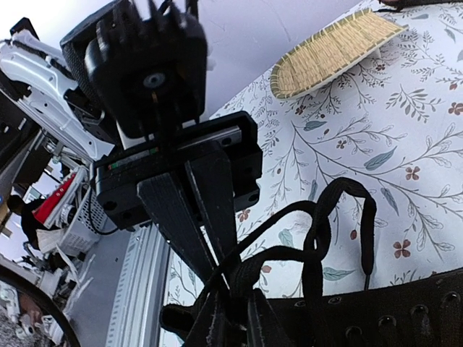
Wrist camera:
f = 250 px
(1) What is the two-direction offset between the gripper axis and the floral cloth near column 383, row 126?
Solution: Right 0.146 m, up 0.039 m.
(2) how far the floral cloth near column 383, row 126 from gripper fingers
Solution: 0.207 m.
